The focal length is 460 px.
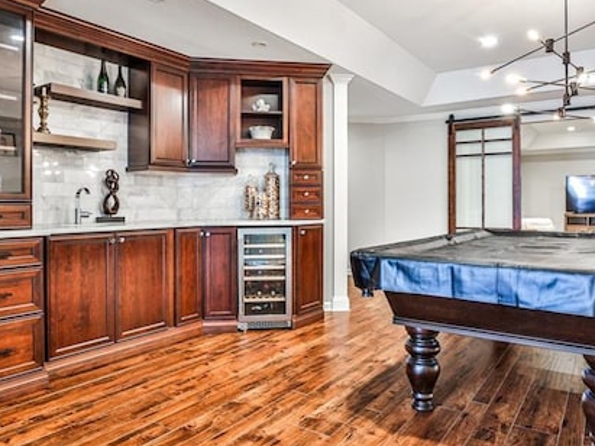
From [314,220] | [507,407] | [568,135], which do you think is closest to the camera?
[507,407]

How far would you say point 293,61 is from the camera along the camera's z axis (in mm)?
4247

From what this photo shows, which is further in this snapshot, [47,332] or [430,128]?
[430,128]

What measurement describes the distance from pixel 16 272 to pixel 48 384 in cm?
72

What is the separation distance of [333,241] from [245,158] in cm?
125

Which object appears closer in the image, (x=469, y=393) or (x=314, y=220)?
(x=469, y=393)

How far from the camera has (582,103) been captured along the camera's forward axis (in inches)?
235

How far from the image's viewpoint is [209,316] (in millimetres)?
4061

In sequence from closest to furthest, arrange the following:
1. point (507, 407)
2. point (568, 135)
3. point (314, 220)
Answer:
point (507, 407) < point (314, 220) < point (568, 135)

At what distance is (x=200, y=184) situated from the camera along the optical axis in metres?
4.53

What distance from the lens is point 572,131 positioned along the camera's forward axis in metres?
9.09

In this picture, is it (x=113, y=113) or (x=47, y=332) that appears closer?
(x=47, y=332)

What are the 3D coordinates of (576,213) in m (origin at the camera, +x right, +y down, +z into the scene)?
(5.71, -0.21, 9.45)

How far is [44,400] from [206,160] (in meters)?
2.33

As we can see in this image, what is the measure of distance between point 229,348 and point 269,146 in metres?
1.88

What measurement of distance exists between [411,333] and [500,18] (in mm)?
3271

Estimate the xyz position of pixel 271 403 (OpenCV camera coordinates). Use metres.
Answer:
(-0.15, 1.00, 2.61)

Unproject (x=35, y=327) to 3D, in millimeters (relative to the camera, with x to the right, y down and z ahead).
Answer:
(-1581, 628, 2790)

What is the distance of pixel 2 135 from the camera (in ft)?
9.11

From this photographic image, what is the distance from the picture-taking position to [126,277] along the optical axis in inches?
135

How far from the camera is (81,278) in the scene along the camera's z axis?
3.10 metres

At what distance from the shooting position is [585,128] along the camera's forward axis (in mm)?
8899

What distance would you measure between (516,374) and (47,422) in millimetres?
2787
